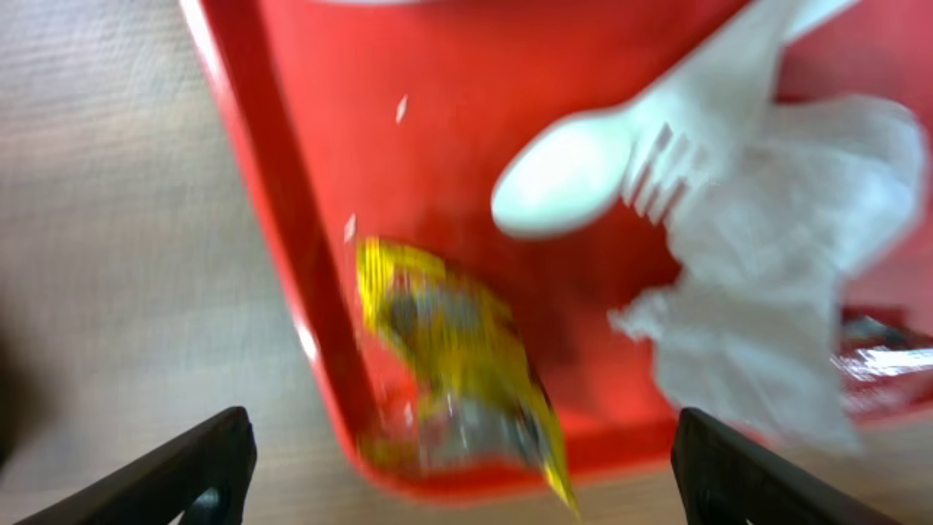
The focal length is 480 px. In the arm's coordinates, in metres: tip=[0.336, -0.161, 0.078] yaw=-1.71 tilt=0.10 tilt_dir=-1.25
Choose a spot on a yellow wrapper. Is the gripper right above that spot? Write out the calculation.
Yellow wrapper: pixel (464, 359)
Where the gripper would land: (446, 280)
Error right in the image ~ 0.004 m
Error up in the image ~ -0.016 m
Image right, in the arm's axes = (cos(yaw), sin(yaw)) = (cos(-1.71), sin(-1.71)) = (-0.139, -0.990)
Image up, in the arm's axes = (-sin(yaw), cos(yaw)) = (0.990, -0.139)
Move = error right * image right + error up * image up = 0.004 * (-0.139, -0.990) + (-0.016) * (0.990, -0.139) = (-0.016, -0.002) m
Target = tip + move = (0.336, -0.161) + (-0.016, -0.002) = (0.320, -0.163) m
Length of the move = sqrt((-0.016)**2 + (-0.002)**2) = 0.016 m
Lined up (within 0.02 m)? 0.016 < 0.02, so yes
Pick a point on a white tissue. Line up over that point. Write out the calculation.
White tissue: pixel (782, 231)
Where the gripper would land: (446, 280)
Error right in the image ~ 0.098 m
Error up in the image ~ 0.024 m
Image right, in the arm's axes = (cos(yaw), sin(yaw)) = (cos(-1.71), sin(-1.71)) = (-0.139, -0.990)
Image up, in the arm's axes = (-sin(yaw), cos(yaw)) = (0.990, -0.139)
Move = error right * image right + error up * image up = 0.098 * (-0.139, -0.990) + 0.024 * (0.990, -0.139) = (0.010, -0.100) m
Target = tip + move = (0.336, -0.161) + (0.010, -0.100) = (0.346, -0.261) m
Length of the move = sqrt(0.010**2 + (-0.100)**2) = 0.100 m
Lined up to begin with (within 0.02 m)? 0.100 >= 0.02, so no
